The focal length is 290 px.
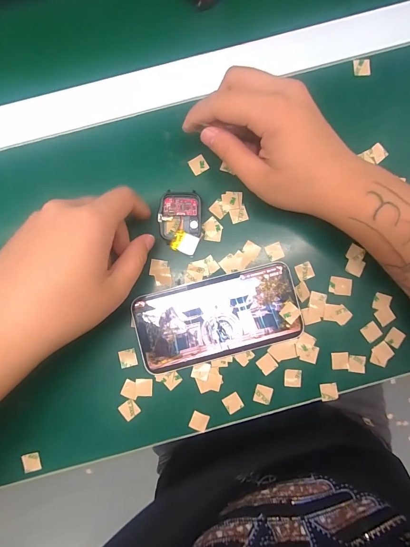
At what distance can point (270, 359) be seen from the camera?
264 mm

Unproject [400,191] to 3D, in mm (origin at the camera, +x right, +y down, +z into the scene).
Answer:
(143, -60, 212)

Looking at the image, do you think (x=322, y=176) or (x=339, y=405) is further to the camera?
(x=339, y=405)

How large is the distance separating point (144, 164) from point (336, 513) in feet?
1.076

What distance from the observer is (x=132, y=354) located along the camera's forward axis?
0.264m

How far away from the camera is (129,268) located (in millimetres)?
212

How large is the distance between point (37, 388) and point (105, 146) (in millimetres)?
229

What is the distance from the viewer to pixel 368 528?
20.0cm

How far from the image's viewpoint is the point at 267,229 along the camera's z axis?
0.270m

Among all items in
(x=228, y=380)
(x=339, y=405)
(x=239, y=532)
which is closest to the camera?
(x=239, y=532)

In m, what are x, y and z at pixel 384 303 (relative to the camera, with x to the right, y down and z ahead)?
(0.165, 0.028, 0.266)

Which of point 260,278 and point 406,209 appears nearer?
point 406,209

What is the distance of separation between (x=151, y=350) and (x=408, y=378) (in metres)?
1.112

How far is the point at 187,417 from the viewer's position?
263mm

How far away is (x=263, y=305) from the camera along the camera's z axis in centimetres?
25.8

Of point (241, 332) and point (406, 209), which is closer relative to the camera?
point (406, 209)

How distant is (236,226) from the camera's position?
0.269 metres

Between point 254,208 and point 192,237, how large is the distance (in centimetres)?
6.6

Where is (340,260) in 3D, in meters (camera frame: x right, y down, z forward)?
(0.126, -0.012, 0.268)

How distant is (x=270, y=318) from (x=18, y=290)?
0.192 m

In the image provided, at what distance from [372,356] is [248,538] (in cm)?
17.5

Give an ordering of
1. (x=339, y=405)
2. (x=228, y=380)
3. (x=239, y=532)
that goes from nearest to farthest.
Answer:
1. (x=239, y=532)
2. (x=228, y=380)
3. (x=339, y=405)

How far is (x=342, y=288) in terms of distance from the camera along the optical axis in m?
0.266
